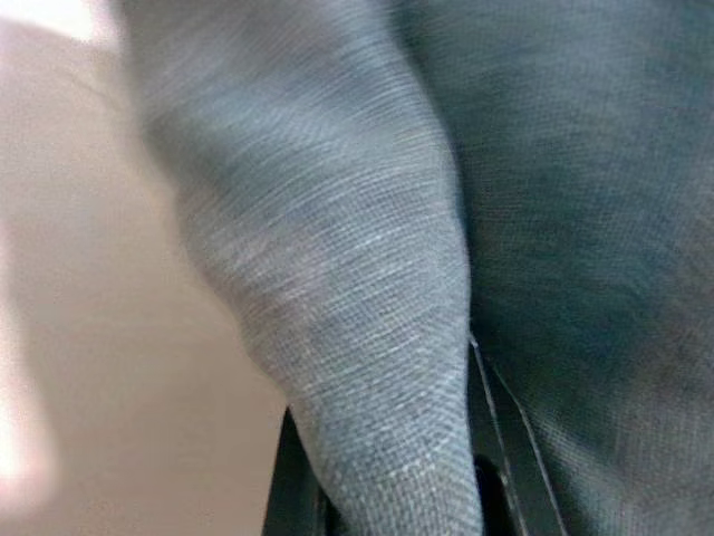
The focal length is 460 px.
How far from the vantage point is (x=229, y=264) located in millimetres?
65

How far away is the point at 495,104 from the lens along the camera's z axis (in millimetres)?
72

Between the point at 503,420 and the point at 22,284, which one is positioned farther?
the point at 22,284

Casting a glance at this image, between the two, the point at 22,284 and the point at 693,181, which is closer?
the point at 693,181

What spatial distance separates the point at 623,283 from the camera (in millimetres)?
69

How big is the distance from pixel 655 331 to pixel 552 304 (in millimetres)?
15

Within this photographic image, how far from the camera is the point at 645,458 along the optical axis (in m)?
0.07

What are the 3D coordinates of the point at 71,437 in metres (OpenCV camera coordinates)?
(-0.091, 0.054, 0.142)

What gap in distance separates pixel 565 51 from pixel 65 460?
6.58 inches

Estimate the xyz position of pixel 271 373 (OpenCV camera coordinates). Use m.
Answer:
(-0.012, 0.015, 0.062)

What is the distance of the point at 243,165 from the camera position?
6.5cm

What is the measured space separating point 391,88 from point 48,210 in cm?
17.0

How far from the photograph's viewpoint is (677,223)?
6.4 cm

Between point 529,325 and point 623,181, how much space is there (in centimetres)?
2.7

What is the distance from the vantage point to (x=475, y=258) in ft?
0.26

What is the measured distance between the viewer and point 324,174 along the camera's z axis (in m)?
0.06

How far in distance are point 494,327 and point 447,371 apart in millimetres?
23

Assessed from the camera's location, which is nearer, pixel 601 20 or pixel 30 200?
pixel 601 20

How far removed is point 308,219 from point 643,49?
0.05 metres

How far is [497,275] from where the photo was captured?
0.255ft

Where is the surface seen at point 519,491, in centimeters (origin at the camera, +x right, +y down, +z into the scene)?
(2.2, 3.1, 6.2)
